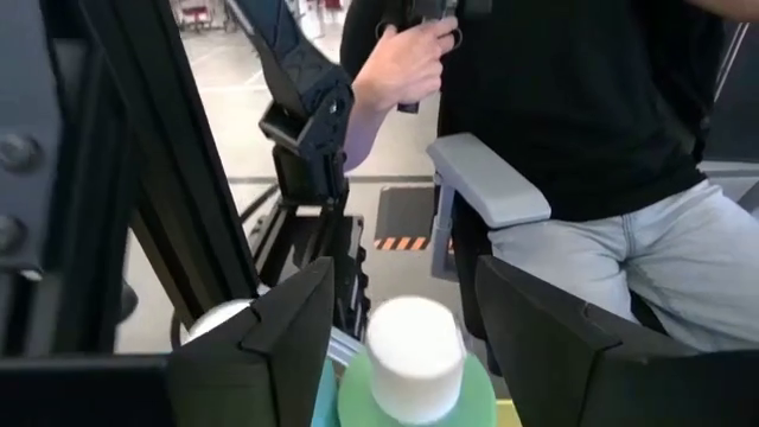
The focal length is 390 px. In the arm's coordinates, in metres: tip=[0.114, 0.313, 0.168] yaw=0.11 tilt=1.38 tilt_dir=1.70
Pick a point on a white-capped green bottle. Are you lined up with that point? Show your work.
White-capped green bottle: pixel (415, 368)
Spot straight below the gripper: (416, 303)
Error right in the picture ~ -0.001 m
Error up in the picture ~ -0.020 m
Picture right, in the arm's axes = (cos(yaw), sin(yaw)) = (cos(0.11), sin(0.11)) = (0.994, 0.110)
Picture up, in the arm's axes = (-sin(yaw), cos(yaw)) = (-0.110, 0.994)
Move = error right * picture right + error up * picture up = -0.001 * (0.994, 0.110) + (-0.020) * (-0.110, 0.994) = (0.001, -0.020) m
Target = tip + move = (0.114, 0.313) + (0.001, -0.020) = (0.115, 0.293) m
Distance to move = sqrt(0.001**2 + (-0.020)**2) = 0.02002 m
Lined up (within 0.02 m)? 0.02002 >= 0.02, so no
